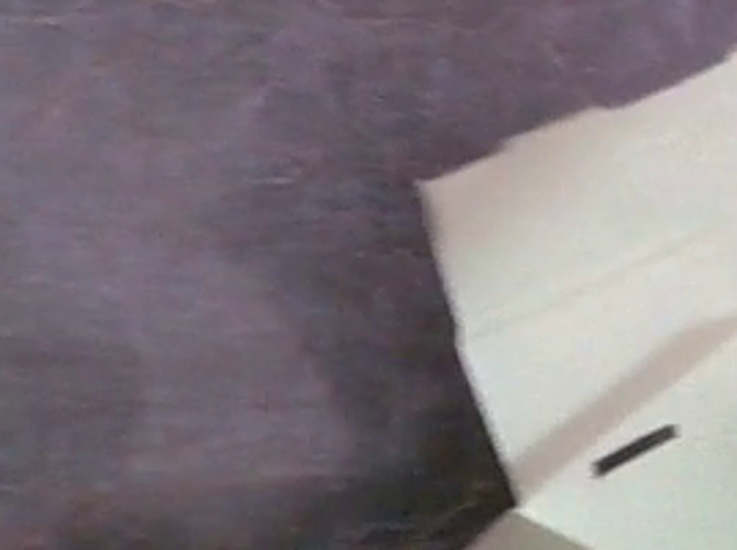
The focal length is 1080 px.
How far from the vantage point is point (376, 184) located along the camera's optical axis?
26.2 cm

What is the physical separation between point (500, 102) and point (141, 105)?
92 millimetres

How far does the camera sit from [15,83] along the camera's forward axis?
228mm

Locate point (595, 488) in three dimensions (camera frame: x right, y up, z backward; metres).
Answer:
(0.049, -0.046, -0.234)

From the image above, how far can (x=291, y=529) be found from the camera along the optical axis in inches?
10.01

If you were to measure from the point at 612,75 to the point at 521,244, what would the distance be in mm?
106

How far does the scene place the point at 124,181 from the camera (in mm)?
237

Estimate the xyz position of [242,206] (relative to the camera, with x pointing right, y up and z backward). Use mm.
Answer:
(-28, 16, -248)

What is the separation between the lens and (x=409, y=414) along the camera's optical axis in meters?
0.266

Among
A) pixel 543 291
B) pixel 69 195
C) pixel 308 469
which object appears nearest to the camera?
pixel 543 291

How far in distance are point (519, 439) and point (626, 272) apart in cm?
4.2

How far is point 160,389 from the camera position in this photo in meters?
0.241

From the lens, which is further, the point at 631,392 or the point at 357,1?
the point at 357,1

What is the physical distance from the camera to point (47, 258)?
0.231 m

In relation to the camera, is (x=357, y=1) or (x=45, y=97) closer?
(x=45, y=97)

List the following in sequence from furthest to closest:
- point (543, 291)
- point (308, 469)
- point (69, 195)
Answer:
point (308, 469)
point (69, 195)
point (543, 291)

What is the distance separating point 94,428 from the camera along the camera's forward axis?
0.774 ft

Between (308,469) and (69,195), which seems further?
(308,469)

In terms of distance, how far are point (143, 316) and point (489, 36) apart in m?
0.112

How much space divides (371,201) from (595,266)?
6.9 centimetres

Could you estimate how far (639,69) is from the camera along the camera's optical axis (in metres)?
0.296

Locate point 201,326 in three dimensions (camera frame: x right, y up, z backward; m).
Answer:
(-0.037, -0.011, -0.245)
